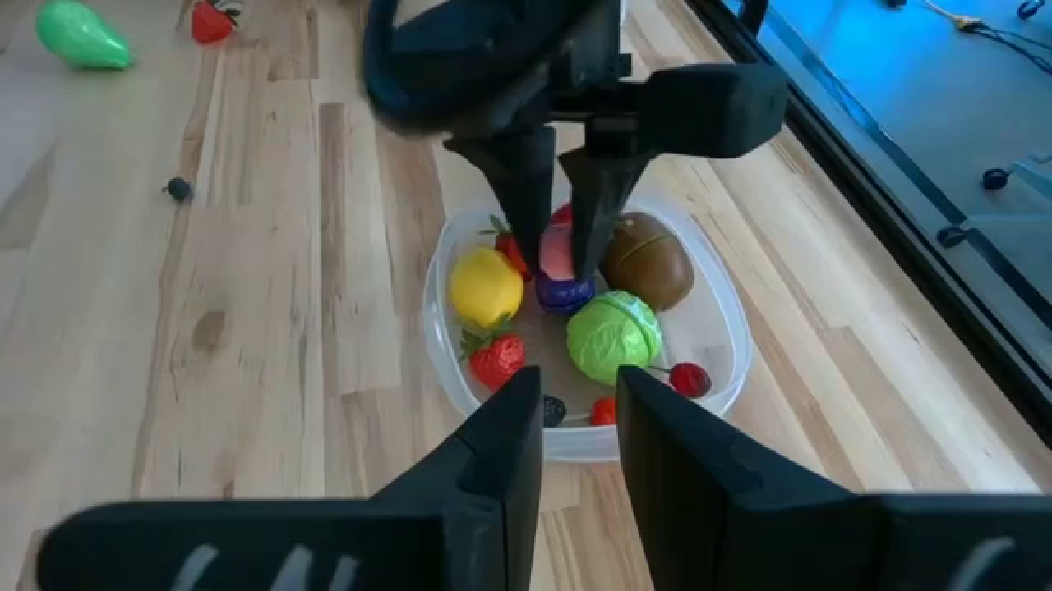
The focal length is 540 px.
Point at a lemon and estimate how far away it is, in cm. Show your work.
Pixel: (484, 278)
Opposite edges: (458, 261), (512, 315)
Size in the image = sqrt((512 - 458)^2 + (315 - 261)^2) = 76 px
Real size: about 4.5 cm
Depth = focal length * real size / size in the image = 540 * 4.5 / 76 = 32.0 cm
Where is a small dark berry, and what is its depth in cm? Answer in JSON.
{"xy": [176, 187], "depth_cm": 37.5}
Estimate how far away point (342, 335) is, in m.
0.32
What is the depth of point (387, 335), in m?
0.33
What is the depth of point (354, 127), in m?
0.44
